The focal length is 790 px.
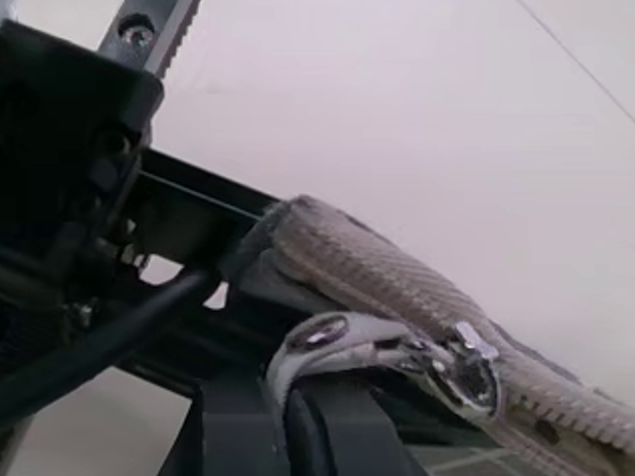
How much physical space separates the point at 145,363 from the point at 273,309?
21 mm

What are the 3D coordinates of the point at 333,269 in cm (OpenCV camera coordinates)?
(0.2, 0.4, 10.2)

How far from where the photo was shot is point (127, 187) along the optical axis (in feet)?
0.365

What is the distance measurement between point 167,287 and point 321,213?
0.076ft

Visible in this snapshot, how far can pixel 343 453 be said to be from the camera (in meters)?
0.071

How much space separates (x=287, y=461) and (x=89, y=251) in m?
0.048

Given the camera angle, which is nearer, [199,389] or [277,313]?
[199,389]

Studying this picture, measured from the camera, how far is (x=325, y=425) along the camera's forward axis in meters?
0.075

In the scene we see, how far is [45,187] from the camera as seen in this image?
4.07 inches

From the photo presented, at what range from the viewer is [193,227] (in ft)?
0.393

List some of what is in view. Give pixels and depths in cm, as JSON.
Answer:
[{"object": "metal zipper slider", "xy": [447, 363], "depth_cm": 9.3}]

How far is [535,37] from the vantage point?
39.6 centimetres

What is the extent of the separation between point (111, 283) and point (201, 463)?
5.2cm

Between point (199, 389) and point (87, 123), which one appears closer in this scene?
point (199, 389)

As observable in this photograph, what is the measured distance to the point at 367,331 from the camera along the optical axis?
0.093 meters

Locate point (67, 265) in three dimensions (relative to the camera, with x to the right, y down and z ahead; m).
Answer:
(-0.033, 0.003, 0.102)

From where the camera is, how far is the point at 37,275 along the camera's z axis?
10.2 cm
